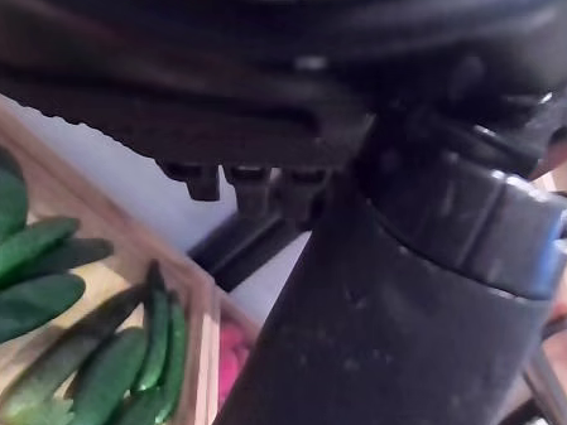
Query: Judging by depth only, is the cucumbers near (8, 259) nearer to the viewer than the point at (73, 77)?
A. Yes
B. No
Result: B
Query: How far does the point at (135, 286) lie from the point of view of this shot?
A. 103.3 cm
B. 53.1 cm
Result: B
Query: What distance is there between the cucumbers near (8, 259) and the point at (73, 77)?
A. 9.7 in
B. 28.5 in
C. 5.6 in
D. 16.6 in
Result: D
